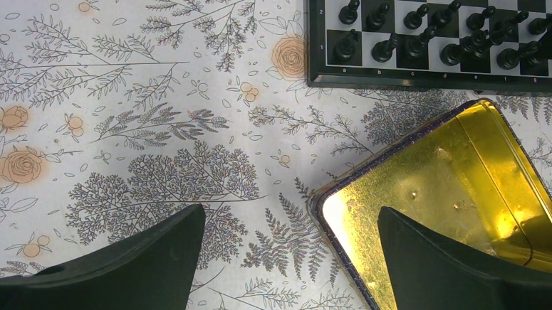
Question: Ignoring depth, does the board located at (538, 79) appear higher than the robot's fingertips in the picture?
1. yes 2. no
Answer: 1.

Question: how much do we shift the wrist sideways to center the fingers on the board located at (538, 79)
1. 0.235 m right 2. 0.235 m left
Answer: 1.

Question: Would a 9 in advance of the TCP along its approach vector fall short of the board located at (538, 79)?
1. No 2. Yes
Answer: 1.

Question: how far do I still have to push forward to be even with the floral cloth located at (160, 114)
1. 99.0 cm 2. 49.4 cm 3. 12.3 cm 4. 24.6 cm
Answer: 3.

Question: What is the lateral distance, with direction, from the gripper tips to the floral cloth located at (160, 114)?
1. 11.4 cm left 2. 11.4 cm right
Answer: 1.

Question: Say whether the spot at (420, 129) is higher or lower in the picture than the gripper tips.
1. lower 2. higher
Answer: 2.

